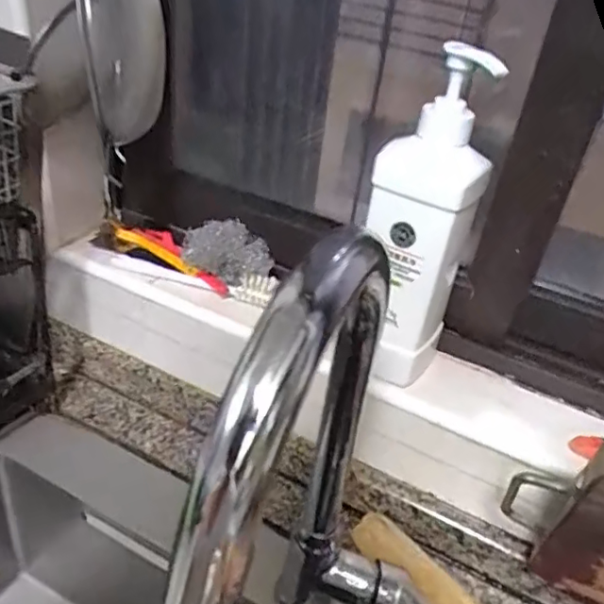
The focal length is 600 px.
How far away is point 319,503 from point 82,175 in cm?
45.8

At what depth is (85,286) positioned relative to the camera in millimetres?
686

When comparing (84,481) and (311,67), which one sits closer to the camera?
(84,481)

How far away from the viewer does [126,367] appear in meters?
0.699

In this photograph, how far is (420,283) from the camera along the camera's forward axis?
1.624 feet

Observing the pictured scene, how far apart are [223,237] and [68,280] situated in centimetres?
21.4

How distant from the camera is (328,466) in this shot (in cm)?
43.0

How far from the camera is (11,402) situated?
641 mm

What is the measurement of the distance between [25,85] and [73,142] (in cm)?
12.5

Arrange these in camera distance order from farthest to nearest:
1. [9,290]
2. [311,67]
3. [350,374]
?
1. [311,67]
2. [9,290]
3. [350,374]

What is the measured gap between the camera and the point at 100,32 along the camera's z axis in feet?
1.653

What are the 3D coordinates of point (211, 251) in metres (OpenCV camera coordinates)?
(-0.094, -0.053, 0.621)

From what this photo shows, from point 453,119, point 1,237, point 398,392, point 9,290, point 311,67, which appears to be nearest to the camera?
point 453,119

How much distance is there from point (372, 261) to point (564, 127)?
1.006 ft

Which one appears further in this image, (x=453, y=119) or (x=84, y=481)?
(x=84, y=481)

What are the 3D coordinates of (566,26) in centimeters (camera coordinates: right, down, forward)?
(19.3, -20.0, 43.3)

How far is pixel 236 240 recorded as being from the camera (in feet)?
1.997

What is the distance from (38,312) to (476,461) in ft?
1.736

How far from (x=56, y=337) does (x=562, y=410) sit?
0.582m

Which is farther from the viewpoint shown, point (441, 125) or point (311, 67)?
point (311, 67)

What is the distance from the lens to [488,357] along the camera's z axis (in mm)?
590

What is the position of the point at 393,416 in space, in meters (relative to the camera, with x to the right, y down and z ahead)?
(0.085, 0.107, 0.554)

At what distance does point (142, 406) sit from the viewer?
2.315ft
